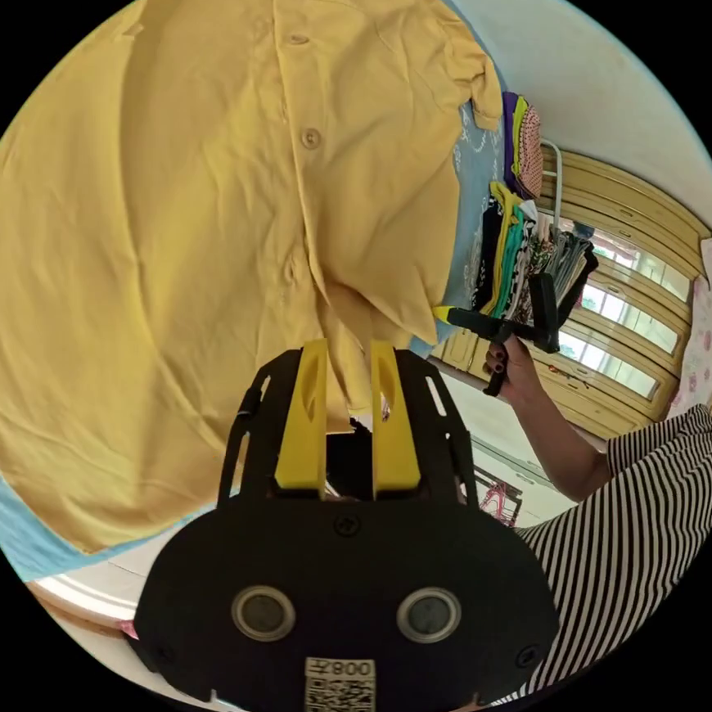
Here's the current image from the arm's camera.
Between the spot at (385, 260) and the spot at (153, 463), which is further from where the shot was taken?

spot at (385, 260)

Which is farther out, the spot at (289, 491) or the spot at (387, 173)?

spot at (387, 173)

Say which is more distant from the camera: the spot at (308, 149) or the spot at (462, 340).

spot at (462, 340)

Along the viewing direction, how far away is the spot at (390, 493) (centimetres)? Number only.

6.3

How much distance lies between the spot at (390, 493) and the spot at (308, 149), point to point (centimetres)? Number only.

18.6

